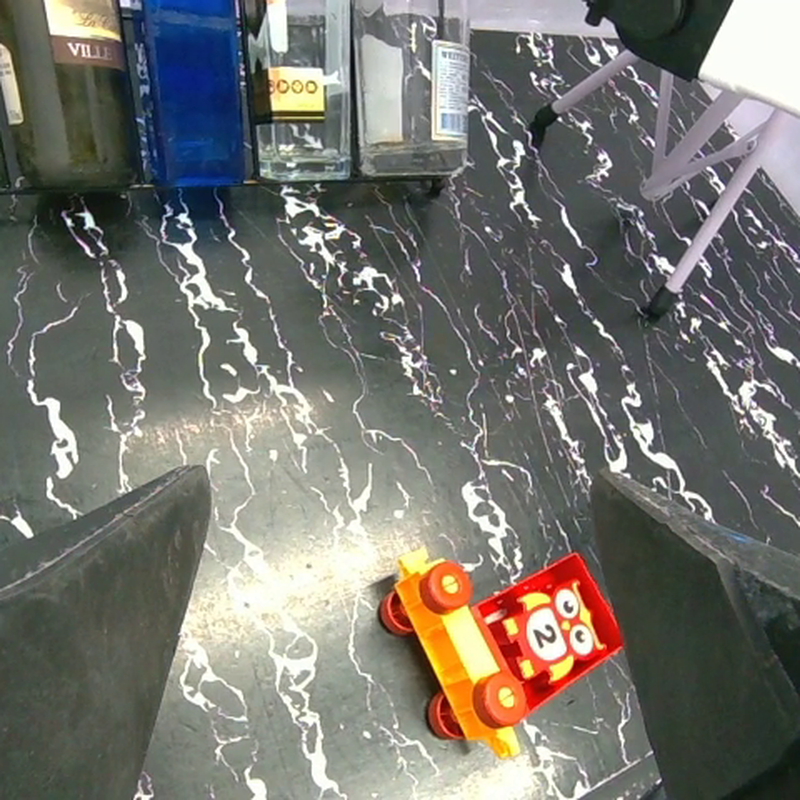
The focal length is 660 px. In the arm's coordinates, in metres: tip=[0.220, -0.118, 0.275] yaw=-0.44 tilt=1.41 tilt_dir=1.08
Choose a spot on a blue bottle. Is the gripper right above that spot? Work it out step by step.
Blue bottle: at (192, 34)
Where the gripper would land: (249, 660)
Offset right in the picture ≈ -0.099 m
Offset up in the picture ≈ 0.363 m
Picture right, in the arm's axes = (cos(yaw), sin(yaw)) = (cos(-0.44), sin(-0.44)) = (0.905, -0.426)
Picture up, in the arm's axes = (-sin(yaw), cos(yaw)) = (0.426, 0.905)
Move = offset right × picture right + offset up × picture up = -0.099 × (0.905, -0.426) + 0.363 × (0.426, 0.905) = (0.065, 0.371) m
New position = tip + move = (0.220, -0.118) + (0.065, 0.371) = (0.285, 0.253) m
Length of the move = √(0.065² + 0.371²) = 0.377 m
Lined up (within 0.02 m)? 0.377 ≥ 0.02, so no
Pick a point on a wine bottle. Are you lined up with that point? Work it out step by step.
Wine bottle: at (59, 49)
Where the gripper would land: (249, 660)
Offset right in the picture ≈ -0.168 m
Offset up in the picture ≈ 0.317 m
Picture right, in the arm's axes = (cos(yaw), sin(yaw)) = (cos(-0.44), sin(-0.44)) = (0.905, -0.426)
Picture up, in the arm's axes = (-sin(yaw), cos(yaw)) = (0.426, 0.905)
Move = offset right × picture right + offset up × picture up = -0.168 × (0.905, -0.426) + 0.317 × (0.426, 0.905) = (-0.017, 0.358) m
New position = tip + move = (0.220, -0.118) + (-0.017, 0.358) = (0.203, 0.240) m
Length of the move = √((-0.017)² + 0.358²) = 0.358 m
Lined up (within 0.02 m)? 0.358 ≥ 0.02, so no
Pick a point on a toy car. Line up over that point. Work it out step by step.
Toy car: at (504, 654)
Where the gripper would land: (249, 660)
Offset right in the picture ≈ 0.148 m
Offset up in the picture ≈ 0.010 m
Picture right, in the arm's axes = (cos(yaw), sin(yaw)) = (cos(-0.44), sin(-0.44)) = (0.905, -0.426)
Picture up, in the arm's axes = (-sin(yaw), cos(yaw)) = (0.426, 0.905)
Move = offset right × picture right + offset up × picture up = 0.148 × (0.905, -0.426) + 0.010 × (0.426, 0.905) = (0.138, -0.054) m
New position = tip + move = (0.220, -0.118) + (0.138, -0.054) = (0.358, -0.172) m
Length of the move = √(0.138² + (-0.054)²) = 0.148 m
Lined up to begin with (within 0.02 m)? 0.148 ≥ 0.02, so no
